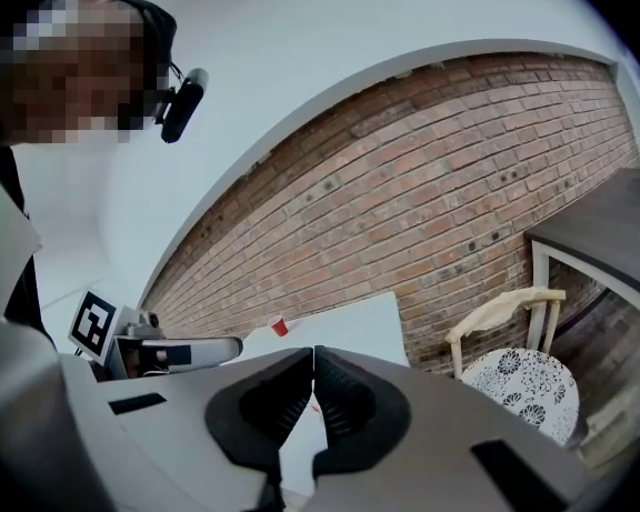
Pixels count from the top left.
[request] Check: the surface at (280, 319) nearer than 110 cm to camera?
[reply] Yes
[request] How far off is the surface at (199, 187) from whoever took this picture?
[reply] About 59.9 cm
[request] Range to the surface at (397, 315)?
[reply] About 47.7 cm
[request] How far back from the lens is the surface at (396, 284)?
[reply] About 63.5 cm
[request] How much distance separates the camera from the surface at (426, 304)?
[reply] About 62.0 cm
[request] Depth estimate for the surface at (388, 281), please.
[reply] About 64.1 cm
[request] What depth would a depth sensor at the camera report for the surface at (326, 151)?
[reply] About 56.9 cm
